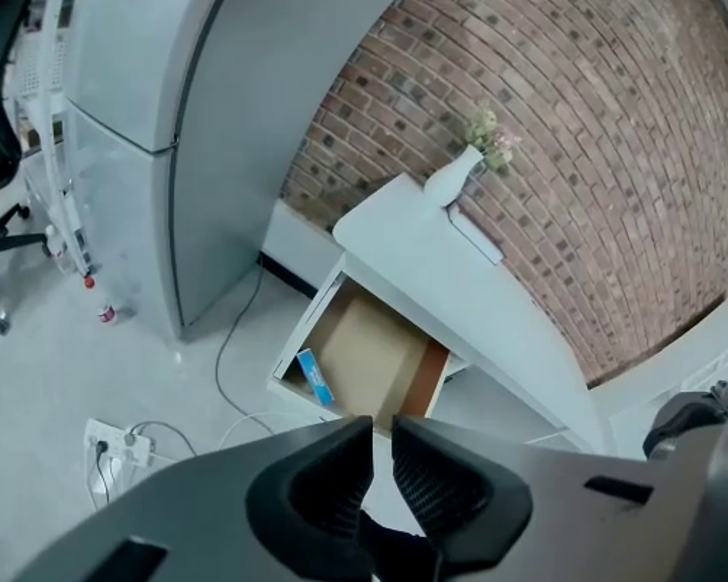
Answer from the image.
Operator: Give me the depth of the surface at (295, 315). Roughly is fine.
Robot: About 44 in
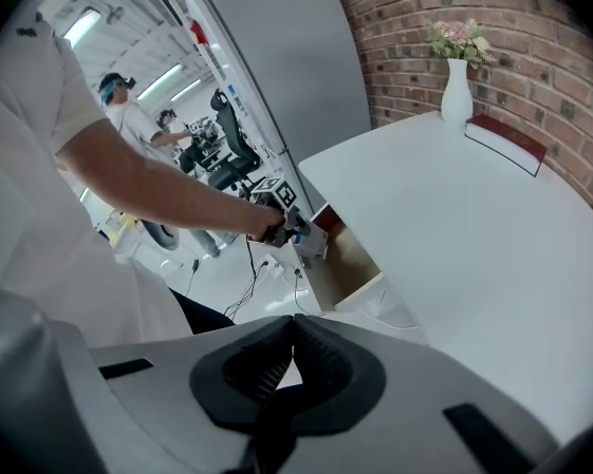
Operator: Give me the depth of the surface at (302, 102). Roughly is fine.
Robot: About 24 in
